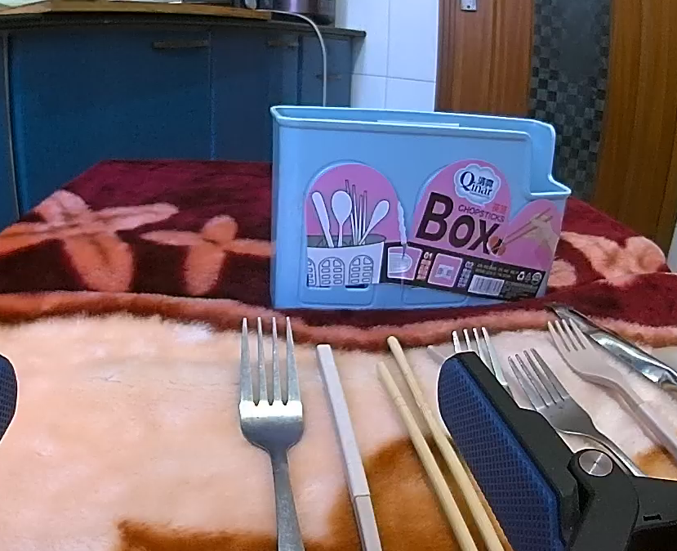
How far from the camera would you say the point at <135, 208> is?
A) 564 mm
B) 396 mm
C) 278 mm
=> B) 396 mm
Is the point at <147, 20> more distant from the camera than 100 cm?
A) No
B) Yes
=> A) No
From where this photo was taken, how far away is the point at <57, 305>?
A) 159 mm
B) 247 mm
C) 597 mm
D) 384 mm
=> B) 247 mm
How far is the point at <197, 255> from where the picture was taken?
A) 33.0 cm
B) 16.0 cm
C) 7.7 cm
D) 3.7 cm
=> A) 33.0 cm
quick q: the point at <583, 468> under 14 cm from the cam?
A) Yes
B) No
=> A) Yes
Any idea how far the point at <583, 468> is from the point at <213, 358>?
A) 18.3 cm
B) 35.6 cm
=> A) 18.3 cm
